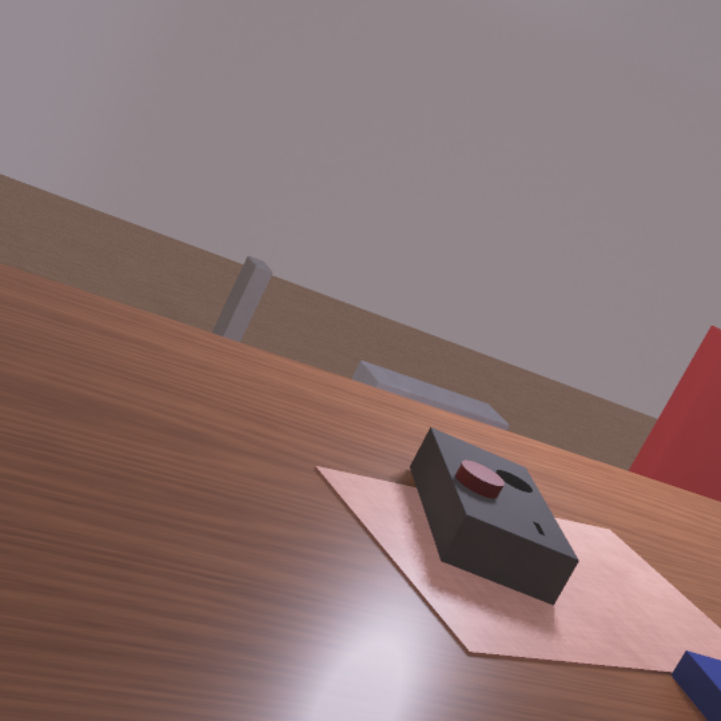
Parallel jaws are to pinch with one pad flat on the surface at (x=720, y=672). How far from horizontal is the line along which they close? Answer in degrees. 90
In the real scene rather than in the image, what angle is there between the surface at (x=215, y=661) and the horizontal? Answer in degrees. 0
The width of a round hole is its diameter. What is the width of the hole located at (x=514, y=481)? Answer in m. 0.039
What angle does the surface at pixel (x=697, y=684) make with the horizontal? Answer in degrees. 90
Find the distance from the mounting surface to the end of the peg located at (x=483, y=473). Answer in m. 0.013
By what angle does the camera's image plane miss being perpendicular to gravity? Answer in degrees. 76
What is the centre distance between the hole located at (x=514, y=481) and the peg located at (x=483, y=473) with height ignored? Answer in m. 0.077
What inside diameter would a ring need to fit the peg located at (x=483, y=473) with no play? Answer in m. 0.042
